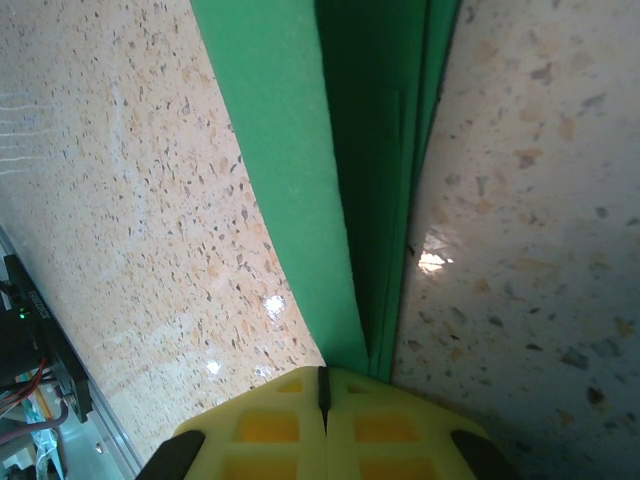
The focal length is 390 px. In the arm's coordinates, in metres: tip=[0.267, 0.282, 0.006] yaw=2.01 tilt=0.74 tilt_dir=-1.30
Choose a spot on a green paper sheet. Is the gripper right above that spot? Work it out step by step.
Green paper sheet: at (330, 82)
Spot straight below the gripper: (333, 384)
Error right in the picture ≈ 0.003 m
Error up in the picture ≈ 0.068 m
Picture right, in the arm's axes = (cos(yaw), sin(yaw)) = (cos(2.01), sin(2.01)) = (-0.425, 0.905)
Picture up, in the arm's axes = (-sin(yaw), cos(yaw)) = (-0.905, -0.425)
Move = error right · picture right + error up · picture up = 0.003 · (-0.425, 0.905) + 0.068 · (-0.905, -0.425) = (-0.063, -0.026) m
Target = tip + move = (0.267, 0.282) + (-0.063, -0.026) = (0.204, 0.256) m
Length of the move = √((-0.063)² + (-0.026)²) = 0.068 m
Lined up (within 0.02 m)? 0.068 ≥ 0.02, so no
